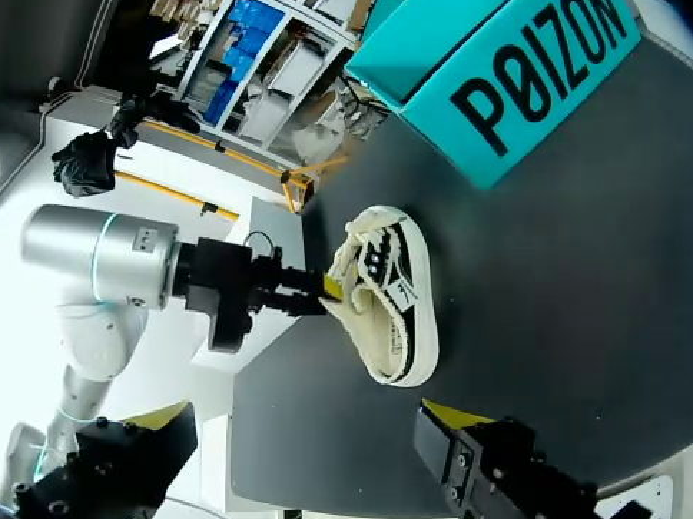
### Sliding a ruler held flat across the picture from its top edge downward, which of the teal shoebox or the shoe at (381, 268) does the ruler reach first?
The teal shoebox

### With y pointing up, when moving the mouse from the shoe to the teal shoebox, is the vertical offset negative or positive?
Positive

